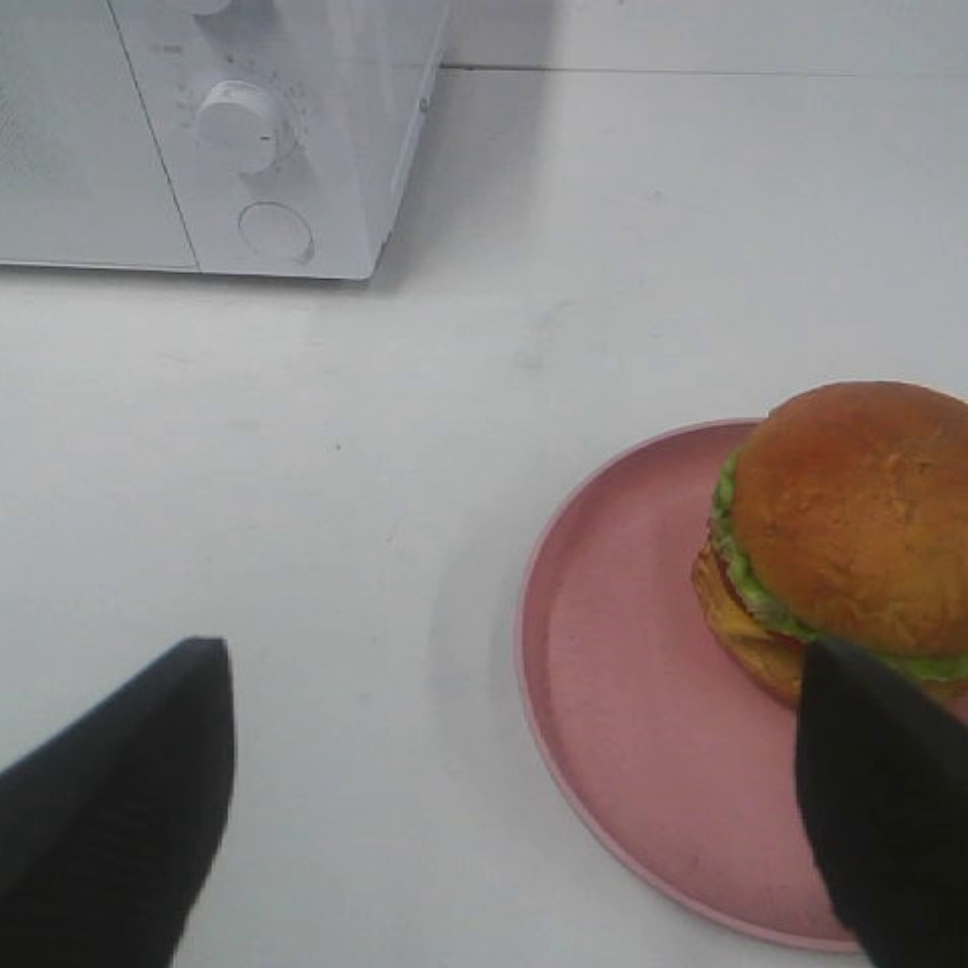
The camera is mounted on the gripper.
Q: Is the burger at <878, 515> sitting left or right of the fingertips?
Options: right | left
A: right
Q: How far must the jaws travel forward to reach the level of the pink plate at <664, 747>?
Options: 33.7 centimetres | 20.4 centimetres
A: 20.4 centimetres
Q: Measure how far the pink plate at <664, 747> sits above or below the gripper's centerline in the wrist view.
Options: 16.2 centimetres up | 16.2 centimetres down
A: 16.2 centimetres down
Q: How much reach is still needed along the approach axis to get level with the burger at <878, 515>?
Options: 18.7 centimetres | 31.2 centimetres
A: 18.7 centimetres
